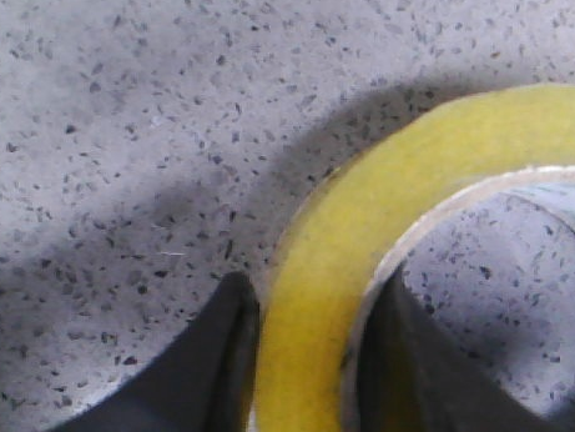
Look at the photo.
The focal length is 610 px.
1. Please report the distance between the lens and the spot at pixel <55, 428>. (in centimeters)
6.8 centimeters
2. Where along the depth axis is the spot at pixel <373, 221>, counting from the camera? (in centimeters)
10.5 centimeters
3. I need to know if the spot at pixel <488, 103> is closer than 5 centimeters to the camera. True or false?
False
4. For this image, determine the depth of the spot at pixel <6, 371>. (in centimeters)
14.9 centimeters
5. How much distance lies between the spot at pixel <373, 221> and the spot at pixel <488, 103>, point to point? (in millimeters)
29 millimeters
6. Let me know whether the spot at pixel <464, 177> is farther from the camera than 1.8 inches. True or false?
True
